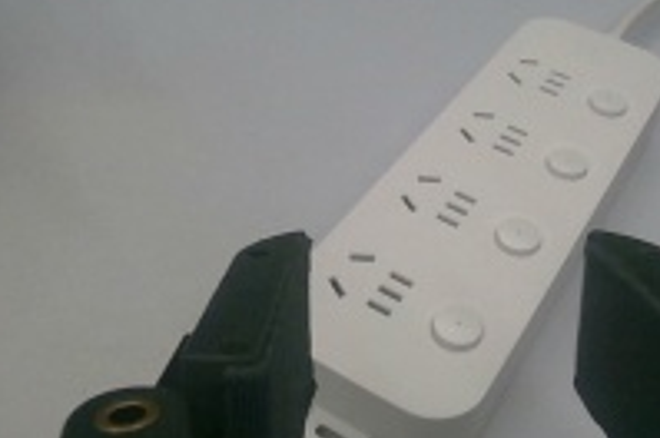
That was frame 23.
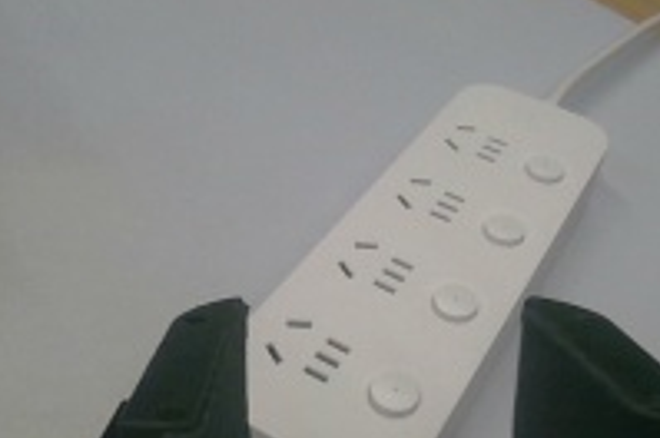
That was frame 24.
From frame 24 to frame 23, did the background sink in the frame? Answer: No.
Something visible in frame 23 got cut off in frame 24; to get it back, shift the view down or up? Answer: Down.
